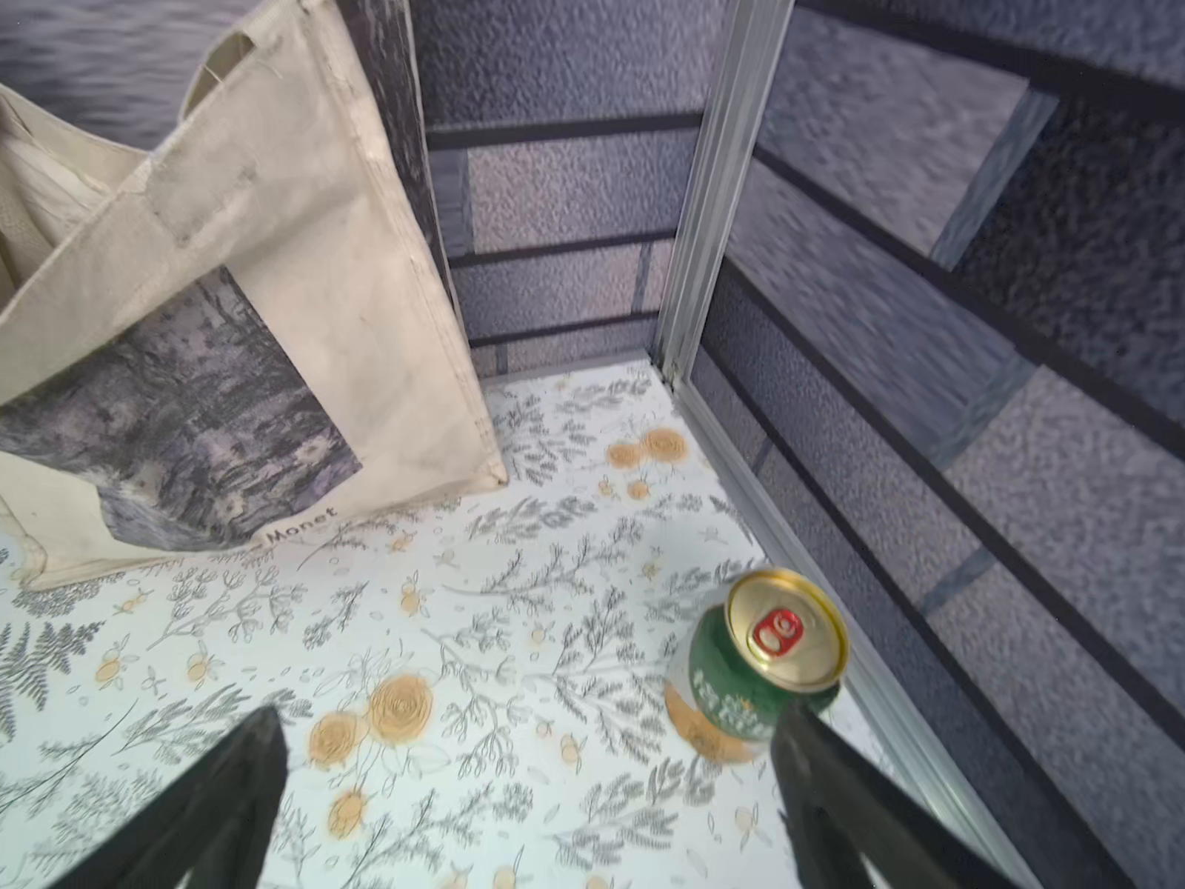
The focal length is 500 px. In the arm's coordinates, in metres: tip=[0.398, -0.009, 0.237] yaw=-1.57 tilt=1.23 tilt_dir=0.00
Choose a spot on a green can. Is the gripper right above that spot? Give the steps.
Green can: pixel (759, 668)
Spot straight below the gripper: (525, 879)
Error right in the image ≈ 0.102 m
Error up in the image ≈ 0.057 m
Image right, in the arm's axes = (cos(yaw), sin(yaw)) = (cos(-1.57), sin(-1.57)) = (0.001, -1.000)
Image up, in the arm's axes = (-sin(yaw), cos(yaw)) = (1.000, 0.001)
Move = error right · image right + error up · image up = 0.102 · (0.001, -1.000) + 0.057 · (1.000, 0.001) = (0.057, -0.102) m
Target = tip + move = (0.398, -0.009) + (0.057, -0.102) = (0.455, -0.111) m
Distance to move = √(0.057² + (-0.102)²) = 0.117 m
Lined up (within 0.02 m)? 0.117 ≥ 0.02, so no
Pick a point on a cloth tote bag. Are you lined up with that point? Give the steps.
Cloth tote bag: pixel (203, 370)
Spot straight below the gripper: (525, 879)
Error right in the image ≈ -0.151 m
Error up in the image ≈ 0.153 m
Image right, in the arm's axes = (cos(yaw), sin(yaw)) = (cos(-1.57), sin(-1.57)) = (0.001, -1.000)
Image up, in the arm's axes = (-sin(yaw), cos(yaw)) = (1.000, 0.001)
Move = error right · image right + error up · image up = -0.151 · (0.001, -1.000) + 0.153 · (1.000, 0.001) = (0.153, 0.151) m
Target = tip + move = (0.398, -0.009) + (0.153, 0.151) = (0.551, 0.142) m
Distance to move = √(0.153² + 0.151²) = 0.215 m
Lined up (within 0.02 m)? 0.215 ≥ 0.02, so no
